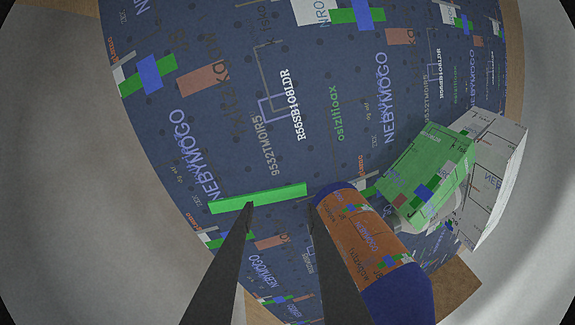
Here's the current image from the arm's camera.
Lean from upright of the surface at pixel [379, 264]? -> Approx. 0 degrees
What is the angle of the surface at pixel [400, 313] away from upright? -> Approx. 26 degrees
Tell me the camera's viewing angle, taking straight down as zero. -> Approx. 28 degrees
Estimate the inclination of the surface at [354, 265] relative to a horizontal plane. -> Approx. 90 degrees
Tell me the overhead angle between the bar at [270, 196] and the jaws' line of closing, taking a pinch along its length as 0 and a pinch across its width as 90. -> Approx. 10 degrees
